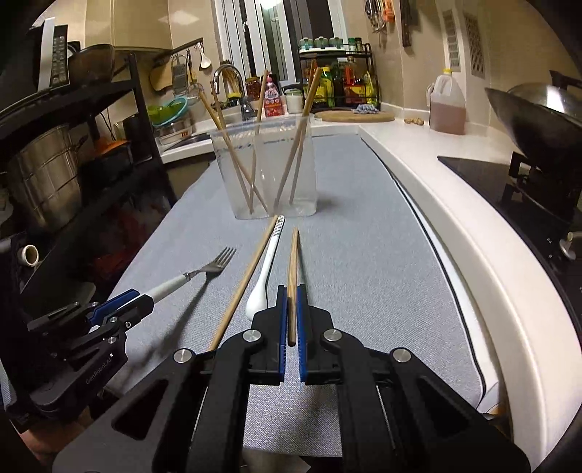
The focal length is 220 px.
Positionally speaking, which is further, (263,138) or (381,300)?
(263,138)

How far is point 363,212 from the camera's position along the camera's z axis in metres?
0.335

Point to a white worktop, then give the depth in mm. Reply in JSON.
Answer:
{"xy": [455, 204], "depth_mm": 230}

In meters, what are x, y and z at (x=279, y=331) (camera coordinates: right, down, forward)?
(-0.005, 0.039, 0.087)

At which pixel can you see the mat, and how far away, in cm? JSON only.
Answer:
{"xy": [364, 273], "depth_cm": 23.9}

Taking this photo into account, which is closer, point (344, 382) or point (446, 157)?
point (344, 382)

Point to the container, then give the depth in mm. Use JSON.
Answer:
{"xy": [265, 167], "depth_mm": 311}

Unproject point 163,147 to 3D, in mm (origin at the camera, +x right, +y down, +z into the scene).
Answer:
(-723, -510, 1039)

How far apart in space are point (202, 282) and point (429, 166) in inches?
16.24

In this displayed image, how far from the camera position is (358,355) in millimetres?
68

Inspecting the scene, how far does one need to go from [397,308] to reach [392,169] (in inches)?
12.49

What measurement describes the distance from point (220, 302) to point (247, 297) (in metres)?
0.031

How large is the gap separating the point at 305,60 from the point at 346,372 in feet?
4.345

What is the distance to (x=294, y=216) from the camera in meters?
0.354

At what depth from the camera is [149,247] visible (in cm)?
34.2

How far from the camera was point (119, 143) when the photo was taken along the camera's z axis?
0.587 meters

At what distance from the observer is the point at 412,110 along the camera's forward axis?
2.280 ft

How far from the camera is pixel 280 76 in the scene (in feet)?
3.685

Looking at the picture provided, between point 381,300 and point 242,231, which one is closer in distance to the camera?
point 381,300

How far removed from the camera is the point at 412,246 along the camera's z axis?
0.257m
